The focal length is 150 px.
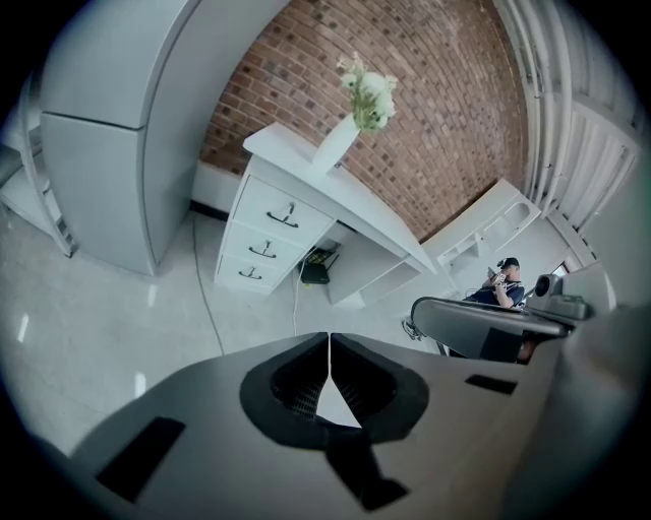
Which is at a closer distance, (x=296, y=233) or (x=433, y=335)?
(x=433, y=335)

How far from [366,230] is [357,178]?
56.8 cm

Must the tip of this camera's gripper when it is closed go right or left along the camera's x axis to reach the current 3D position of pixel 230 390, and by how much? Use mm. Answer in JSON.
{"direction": "left", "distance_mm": 40}

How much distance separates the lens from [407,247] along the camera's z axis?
67.7cm

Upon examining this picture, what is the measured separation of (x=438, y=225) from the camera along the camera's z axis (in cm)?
156.4

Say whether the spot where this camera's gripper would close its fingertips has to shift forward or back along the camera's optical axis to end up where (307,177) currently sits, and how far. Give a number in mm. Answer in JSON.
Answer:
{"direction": "forward", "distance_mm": 235}

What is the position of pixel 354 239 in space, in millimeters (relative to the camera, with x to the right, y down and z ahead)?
(209, -154, 1141)

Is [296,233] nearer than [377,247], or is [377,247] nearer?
[296,233]

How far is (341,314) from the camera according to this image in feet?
3.763

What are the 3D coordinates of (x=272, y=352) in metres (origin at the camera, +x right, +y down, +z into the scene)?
(-0.028, 0.048, 0.069)

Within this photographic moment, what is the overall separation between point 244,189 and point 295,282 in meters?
0.759

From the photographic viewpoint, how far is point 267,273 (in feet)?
2.281

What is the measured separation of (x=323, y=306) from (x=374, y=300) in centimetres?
44.3

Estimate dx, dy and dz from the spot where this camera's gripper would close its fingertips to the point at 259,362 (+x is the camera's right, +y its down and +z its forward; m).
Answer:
(-0.038, -0.008, -0.052)

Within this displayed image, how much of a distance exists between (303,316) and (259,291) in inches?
12.30

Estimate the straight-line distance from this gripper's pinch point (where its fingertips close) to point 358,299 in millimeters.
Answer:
1225

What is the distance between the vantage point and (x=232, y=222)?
44.9 centimetres

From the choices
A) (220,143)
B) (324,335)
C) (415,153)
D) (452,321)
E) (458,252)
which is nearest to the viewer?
(452,321)

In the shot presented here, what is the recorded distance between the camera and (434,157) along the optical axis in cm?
87.5

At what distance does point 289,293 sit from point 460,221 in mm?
1877

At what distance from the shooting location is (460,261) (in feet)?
6.677

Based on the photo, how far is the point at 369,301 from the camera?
1.262 meters

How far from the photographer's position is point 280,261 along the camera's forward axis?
2.113ft

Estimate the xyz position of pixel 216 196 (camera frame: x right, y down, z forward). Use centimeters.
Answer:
(-68.0, -39.0, 78.9)

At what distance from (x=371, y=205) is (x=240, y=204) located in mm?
528

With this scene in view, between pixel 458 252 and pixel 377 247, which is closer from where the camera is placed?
pixel 377 247

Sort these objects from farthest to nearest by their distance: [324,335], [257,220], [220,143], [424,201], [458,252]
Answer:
1. [458,252]
2. [424,201]
3. [220,143]
4. [257,220]
5. [324,335]
